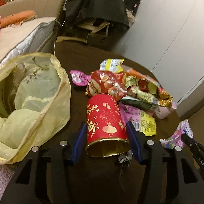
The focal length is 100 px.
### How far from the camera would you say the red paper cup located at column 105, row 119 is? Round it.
0.12 m

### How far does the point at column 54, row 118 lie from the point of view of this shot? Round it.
0.14 m

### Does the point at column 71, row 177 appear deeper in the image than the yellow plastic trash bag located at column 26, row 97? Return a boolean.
false

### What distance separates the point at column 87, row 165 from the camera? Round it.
0.13 m

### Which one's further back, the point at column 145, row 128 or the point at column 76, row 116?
the point at column 145, row 128

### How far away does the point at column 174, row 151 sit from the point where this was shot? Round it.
0.06 m

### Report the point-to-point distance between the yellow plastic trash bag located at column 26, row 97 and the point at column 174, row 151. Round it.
0.23 m

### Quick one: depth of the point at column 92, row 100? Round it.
0.15 m

